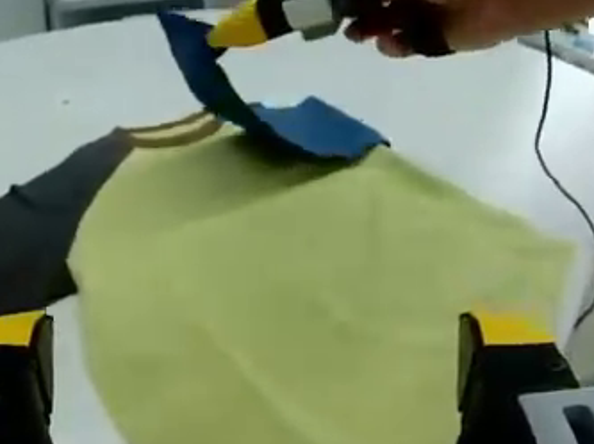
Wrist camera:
### Distance from camera: which is greater, point (320, 357) or point (400, 122)? Answer in a sentence.
That's point (400, 122).

### Does the camera see point (255, 148) at a greater distance than the blue sleeve seen at (291, 118)? Reply YES or NO.
NO

### If I'm looking through this camera, how far away is point (423, 270)? Tell me briefly.
28.0 centimetres.

### Tell me how far into the scene point (56, 214) sits, measured from the camera. Tell me briefly.
Estimated at 26.4 centimetres.

